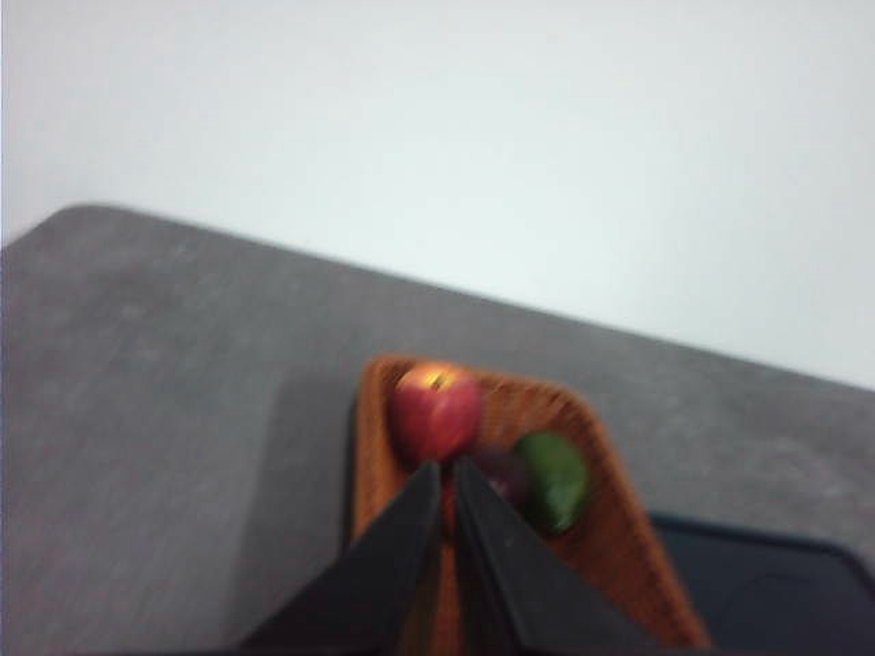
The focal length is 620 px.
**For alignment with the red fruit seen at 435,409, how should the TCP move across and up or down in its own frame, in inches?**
Left: 0.4in, down: 5.2in.

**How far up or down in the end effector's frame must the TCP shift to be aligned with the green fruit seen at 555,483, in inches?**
Down: 6.9in.

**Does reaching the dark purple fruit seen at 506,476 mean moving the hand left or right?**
Right.

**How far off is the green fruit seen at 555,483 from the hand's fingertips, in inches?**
12.5in.

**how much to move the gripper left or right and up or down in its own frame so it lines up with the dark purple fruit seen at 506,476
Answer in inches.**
Right: 1.4in, down: 6.2in.

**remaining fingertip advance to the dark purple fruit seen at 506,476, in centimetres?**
23.5cm.

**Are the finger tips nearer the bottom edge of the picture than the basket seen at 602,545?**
No.

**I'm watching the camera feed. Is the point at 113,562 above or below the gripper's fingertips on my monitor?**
Below.

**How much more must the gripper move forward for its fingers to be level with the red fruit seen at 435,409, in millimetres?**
277mm.

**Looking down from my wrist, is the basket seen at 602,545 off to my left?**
No.

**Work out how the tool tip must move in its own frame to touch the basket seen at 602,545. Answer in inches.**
Right: 4.0in, down: 8.3in, forward: 9.2in.

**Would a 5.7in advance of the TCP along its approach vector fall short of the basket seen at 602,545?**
Yes.

